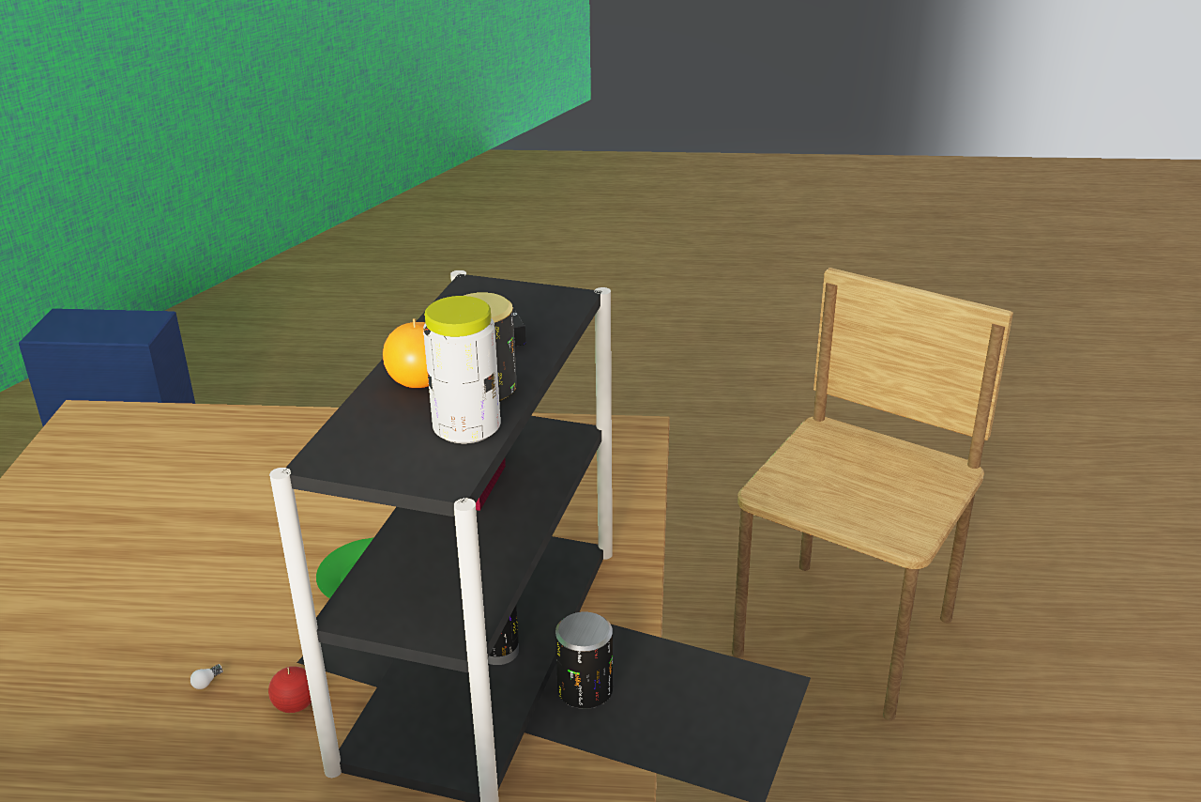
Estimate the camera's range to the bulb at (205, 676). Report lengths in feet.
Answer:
5.4
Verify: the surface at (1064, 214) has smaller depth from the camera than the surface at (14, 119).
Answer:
no
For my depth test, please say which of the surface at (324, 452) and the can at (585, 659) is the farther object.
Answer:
can at (585, 659)
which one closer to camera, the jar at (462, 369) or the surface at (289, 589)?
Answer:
jar at (462, 369)
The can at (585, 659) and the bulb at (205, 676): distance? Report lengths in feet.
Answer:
1.7
